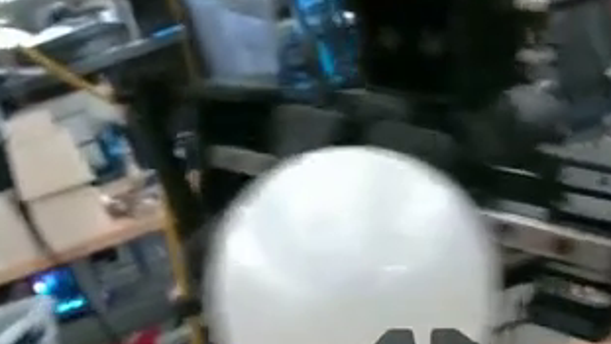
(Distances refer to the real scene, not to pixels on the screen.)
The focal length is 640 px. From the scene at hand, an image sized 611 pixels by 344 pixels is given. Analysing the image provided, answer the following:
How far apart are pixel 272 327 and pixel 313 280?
0.50 inches

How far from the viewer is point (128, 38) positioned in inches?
218.45

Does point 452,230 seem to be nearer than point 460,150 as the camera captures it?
Yes

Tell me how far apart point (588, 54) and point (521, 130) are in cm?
452.3

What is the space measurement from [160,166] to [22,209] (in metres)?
1.50

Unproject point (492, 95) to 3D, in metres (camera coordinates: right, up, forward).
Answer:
(0.070, 0.028, 0.235)

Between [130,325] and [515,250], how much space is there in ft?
9.07

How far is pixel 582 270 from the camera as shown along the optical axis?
202 mm

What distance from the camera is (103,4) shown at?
566.7cm

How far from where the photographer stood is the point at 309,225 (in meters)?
0.14

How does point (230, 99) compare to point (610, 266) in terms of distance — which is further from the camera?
point (230, 99)

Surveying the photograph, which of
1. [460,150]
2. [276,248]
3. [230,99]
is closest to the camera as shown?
[276,248]

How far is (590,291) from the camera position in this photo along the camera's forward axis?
20.6cm

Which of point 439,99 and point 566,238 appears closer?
point 566,238

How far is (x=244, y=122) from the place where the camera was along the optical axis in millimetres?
283

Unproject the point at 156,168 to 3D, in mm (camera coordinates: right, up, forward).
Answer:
(-250, 3, 1123)

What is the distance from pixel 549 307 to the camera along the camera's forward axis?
0.21 meters

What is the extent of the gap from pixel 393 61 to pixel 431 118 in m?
0.03

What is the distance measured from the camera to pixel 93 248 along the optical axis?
2445mm

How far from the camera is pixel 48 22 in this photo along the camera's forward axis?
5689 mm

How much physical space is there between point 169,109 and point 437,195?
102.0cm

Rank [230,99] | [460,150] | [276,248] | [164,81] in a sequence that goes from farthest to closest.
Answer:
[164,81] > [230,99] > [460,150] > [276,248]

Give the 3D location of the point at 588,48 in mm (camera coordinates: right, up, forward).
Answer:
(1946, 851, 4301)
